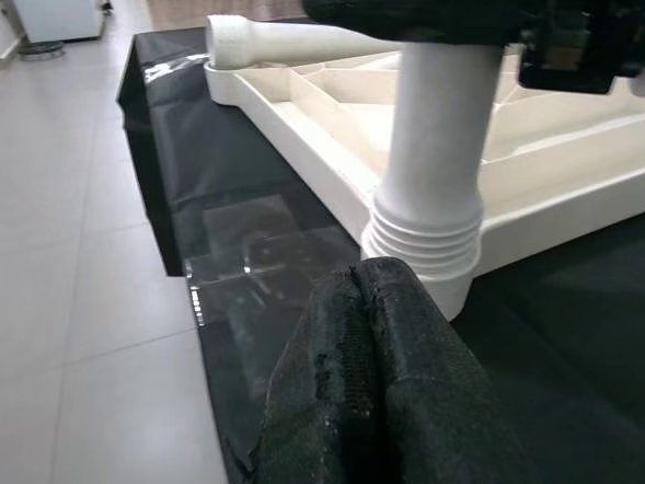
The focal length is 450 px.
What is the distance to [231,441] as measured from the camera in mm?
178

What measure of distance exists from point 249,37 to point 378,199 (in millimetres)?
289

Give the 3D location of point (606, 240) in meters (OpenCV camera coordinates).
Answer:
(0.170, -0.001, 0.261)

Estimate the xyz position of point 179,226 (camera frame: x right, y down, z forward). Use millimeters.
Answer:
(-94, -10, 292)

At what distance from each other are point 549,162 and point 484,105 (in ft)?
0.437

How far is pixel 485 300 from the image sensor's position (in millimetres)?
225

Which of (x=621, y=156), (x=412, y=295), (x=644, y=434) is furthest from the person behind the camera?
(x=621, y=156)

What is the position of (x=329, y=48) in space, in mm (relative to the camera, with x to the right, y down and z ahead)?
(7, -185, 419)

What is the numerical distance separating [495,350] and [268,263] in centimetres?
13.0

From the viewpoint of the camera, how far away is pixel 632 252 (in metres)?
0.252

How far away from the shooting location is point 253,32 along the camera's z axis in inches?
15.96

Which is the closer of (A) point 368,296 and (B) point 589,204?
(A) point 368,296

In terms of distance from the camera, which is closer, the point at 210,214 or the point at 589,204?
the point at 589,204

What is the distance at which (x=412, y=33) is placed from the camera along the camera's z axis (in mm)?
123

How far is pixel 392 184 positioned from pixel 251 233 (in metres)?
0.127

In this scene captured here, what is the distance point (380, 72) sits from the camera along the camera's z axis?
39.8 centimetres

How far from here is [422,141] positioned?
0.160 meters

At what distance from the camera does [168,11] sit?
1145mm

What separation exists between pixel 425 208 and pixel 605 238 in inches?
6.18

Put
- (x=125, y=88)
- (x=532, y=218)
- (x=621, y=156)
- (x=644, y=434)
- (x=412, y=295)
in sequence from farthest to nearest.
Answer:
1. (x=125, y=88)
2. (x=621, y=156)
3. (x=532, y=218)
4. (x=644, y=434)
5. (x=412, y=295)

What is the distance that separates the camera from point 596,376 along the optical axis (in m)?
0.191

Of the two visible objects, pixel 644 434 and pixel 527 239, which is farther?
pixel 527 239

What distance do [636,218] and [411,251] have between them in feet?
0.618
